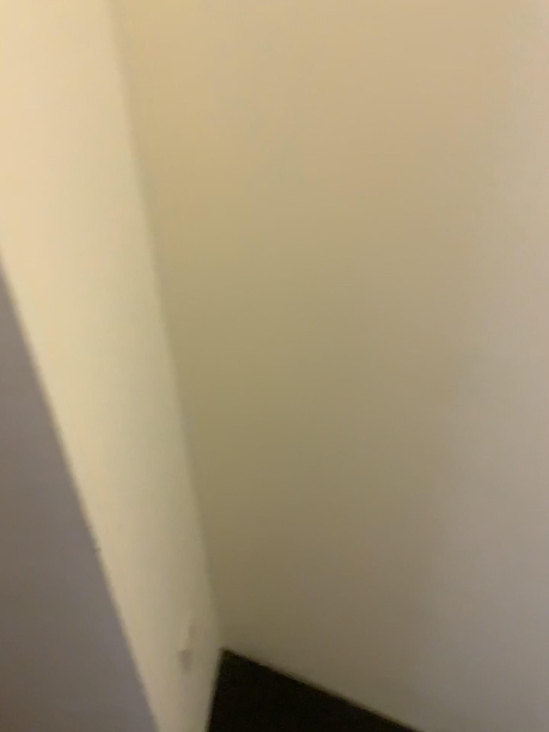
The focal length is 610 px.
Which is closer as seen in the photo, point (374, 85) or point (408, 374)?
point (374, 85)

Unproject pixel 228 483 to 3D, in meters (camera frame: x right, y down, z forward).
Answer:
(-0.08, 0.24, 1.15)

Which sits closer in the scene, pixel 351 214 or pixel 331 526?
pixel 351 214

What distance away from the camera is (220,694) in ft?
4.74

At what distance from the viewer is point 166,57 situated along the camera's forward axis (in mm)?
748

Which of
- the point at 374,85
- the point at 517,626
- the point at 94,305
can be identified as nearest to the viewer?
the point at 374,85

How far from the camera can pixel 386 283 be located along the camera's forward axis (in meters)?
0.78

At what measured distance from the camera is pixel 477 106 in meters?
0.62

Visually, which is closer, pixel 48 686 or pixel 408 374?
pixel 408 374

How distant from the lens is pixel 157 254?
896mm

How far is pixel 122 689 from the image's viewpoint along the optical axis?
0.91 meters

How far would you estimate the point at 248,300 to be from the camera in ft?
2.93

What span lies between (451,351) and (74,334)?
0.47 meters

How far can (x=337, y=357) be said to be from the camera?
87 cm

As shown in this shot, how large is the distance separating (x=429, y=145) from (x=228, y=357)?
1.50 ft

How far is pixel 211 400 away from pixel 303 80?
55 centimetres

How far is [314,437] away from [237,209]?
391mm

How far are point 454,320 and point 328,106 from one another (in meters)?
0.30

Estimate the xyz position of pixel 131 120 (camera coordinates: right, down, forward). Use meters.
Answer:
(-0.19, -0.31, 0.80)

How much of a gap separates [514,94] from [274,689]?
4.52ft

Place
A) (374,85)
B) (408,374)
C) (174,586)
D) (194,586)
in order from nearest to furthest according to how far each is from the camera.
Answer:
(374,85), (408,374), (174,586), (194,586)

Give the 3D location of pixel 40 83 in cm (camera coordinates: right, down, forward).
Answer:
(-24, -29, 63)

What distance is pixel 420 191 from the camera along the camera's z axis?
0.69 m
